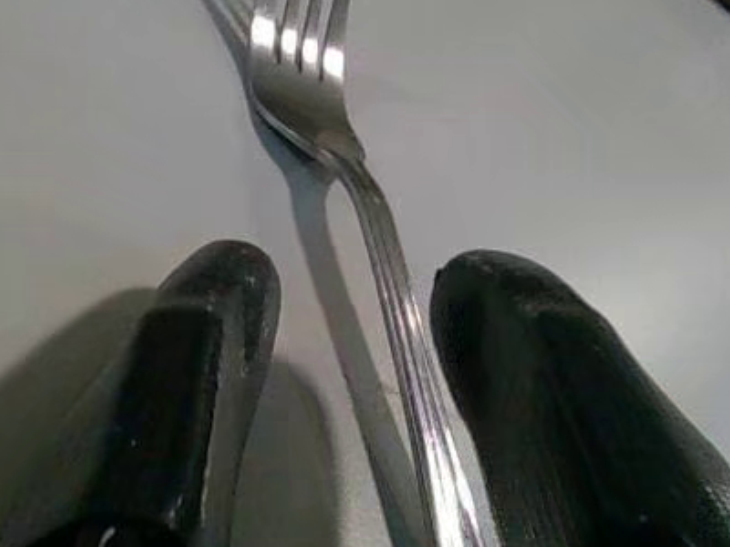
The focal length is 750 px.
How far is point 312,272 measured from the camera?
0.131m

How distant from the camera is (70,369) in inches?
3.66

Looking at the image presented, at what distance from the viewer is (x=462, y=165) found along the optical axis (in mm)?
192

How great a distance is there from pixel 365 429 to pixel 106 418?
5.8cm

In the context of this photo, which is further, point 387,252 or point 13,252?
point 387,252

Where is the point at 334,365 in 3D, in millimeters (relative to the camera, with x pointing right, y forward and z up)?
(-5, 120, -15)

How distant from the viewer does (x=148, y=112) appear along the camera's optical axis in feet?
0.418

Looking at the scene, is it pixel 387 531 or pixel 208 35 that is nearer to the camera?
pixel 387 531

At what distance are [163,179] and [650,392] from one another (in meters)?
0.081

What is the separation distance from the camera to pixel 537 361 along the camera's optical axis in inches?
3.01

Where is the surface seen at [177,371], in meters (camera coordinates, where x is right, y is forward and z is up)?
(-0.018, 0.069, -0.009)

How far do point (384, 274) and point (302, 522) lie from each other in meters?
0.049

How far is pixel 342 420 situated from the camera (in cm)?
11.4

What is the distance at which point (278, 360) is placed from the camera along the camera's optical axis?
0.113 m

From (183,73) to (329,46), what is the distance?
0.041 metres

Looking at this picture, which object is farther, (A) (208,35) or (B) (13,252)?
(A) (208,35)

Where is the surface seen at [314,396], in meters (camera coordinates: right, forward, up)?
(-0.008, 0.113, -0.019)

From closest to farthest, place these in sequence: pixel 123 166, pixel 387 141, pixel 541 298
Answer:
1. pixel 541 298
2. pixel 123 166
3. pixel 387 141

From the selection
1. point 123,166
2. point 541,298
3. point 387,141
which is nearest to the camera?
point 541,298

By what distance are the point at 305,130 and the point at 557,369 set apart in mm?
88

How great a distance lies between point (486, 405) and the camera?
0.088 metres

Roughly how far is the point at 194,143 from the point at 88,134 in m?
0.022

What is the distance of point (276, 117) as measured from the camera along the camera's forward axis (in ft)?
0.478
